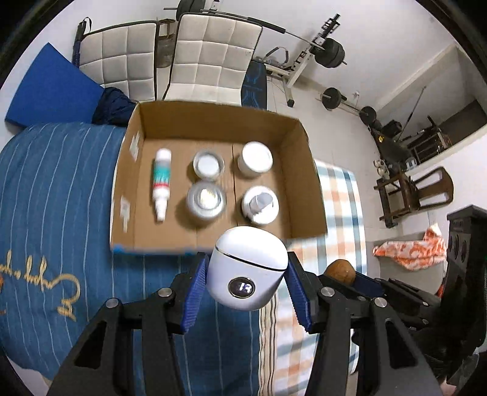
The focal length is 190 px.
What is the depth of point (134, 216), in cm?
32.4
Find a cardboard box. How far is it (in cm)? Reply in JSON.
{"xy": [186, 128], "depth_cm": 38.4}
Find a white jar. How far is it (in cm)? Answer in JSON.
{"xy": [254, 161], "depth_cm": 37.8}
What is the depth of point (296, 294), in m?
0.09
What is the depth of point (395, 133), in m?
2.14
